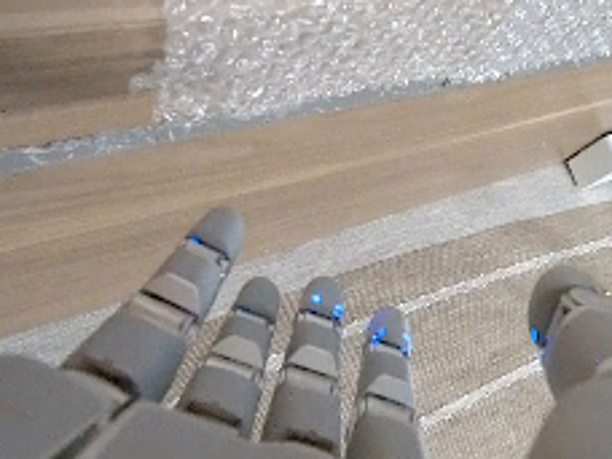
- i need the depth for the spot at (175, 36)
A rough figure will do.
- Its depth is about 24 centimeters.
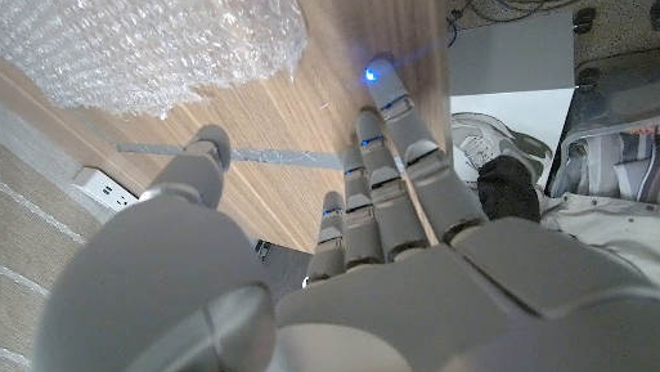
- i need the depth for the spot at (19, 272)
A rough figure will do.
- Its depth is about 51 centimeters.
